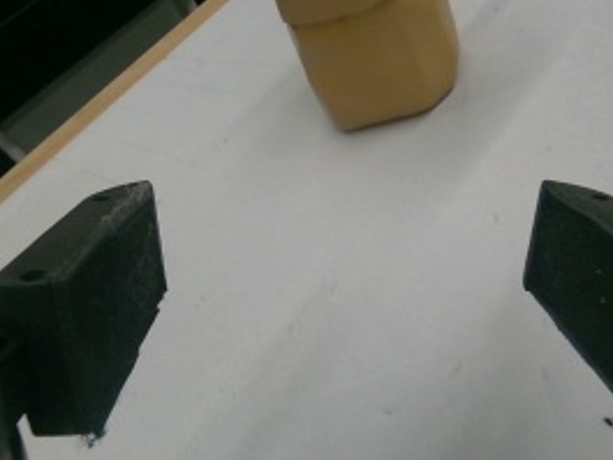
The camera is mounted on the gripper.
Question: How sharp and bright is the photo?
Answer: The photo is a little soft and grainy, with dim, uneven lighting.

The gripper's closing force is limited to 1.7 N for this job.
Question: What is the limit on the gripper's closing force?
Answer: The closing force is limited to 1.7 N.

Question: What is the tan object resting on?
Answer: The tan object is resting on a white surface.

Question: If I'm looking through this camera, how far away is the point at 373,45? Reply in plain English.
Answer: By my estimate, the point at 373,45 is 20.1 cm from the camera.

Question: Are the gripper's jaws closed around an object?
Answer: No, they are apart.

